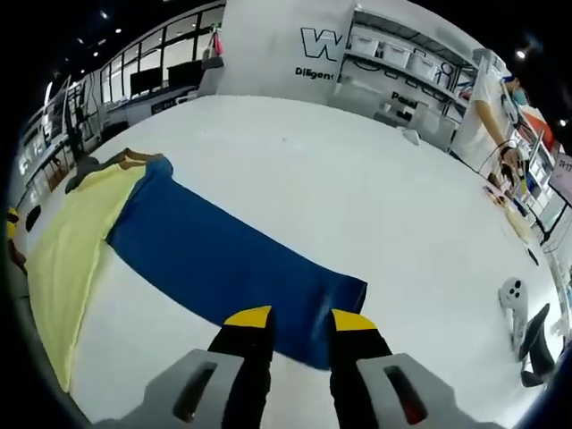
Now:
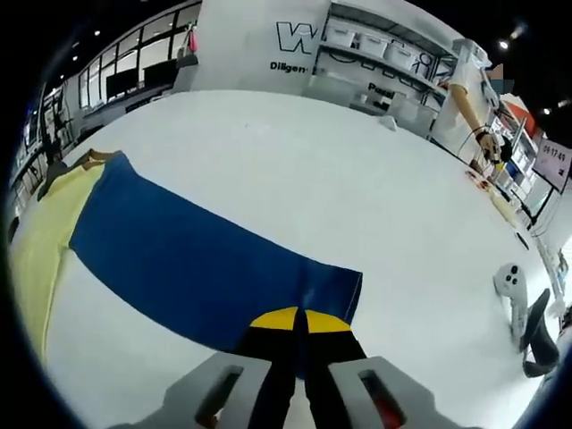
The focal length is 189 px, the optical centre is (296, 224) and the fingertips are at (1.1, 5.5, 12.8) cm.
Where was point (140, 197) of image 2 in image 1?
[179, 203]
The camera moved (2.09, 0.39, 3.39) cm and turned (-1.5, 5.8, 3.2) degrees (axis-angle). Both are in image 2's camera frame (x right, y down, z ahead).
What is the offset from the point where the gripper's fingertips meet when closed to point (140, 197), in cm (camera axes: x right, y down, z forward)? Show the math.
Same point in image 1: (179, 203)
Lens distortion: too large to triangulate
Depth by eye ≈ 15.3 cm
Right of the camera ≈ -17.1 cm
Down from the camera ≈ -2.9 cm
From the fingertips = (right, down, depth) - fingertips = (-17.1, -2.9, 15.3) - (1.1, 5.5, 12.8) = (-18.2, -8.4, 2.5) cm
Would the fingertips close on that exact spot? no
